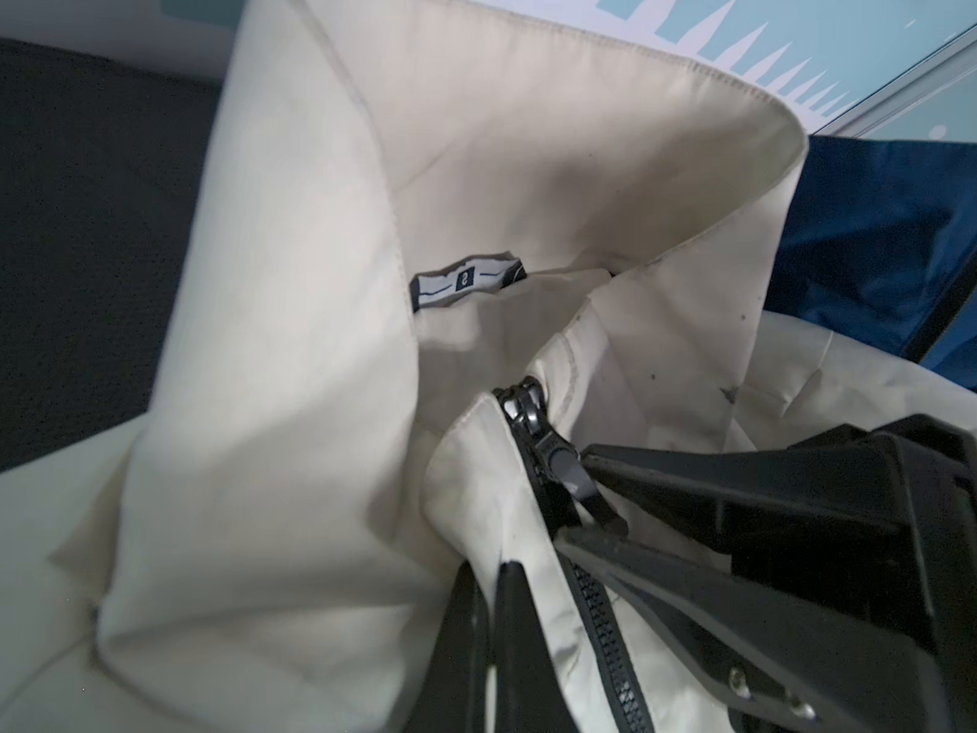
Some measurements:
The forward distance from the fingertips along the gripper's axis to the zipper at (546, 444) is 34 mm.
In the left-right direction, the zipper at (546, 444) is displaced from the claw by 16 mm right.
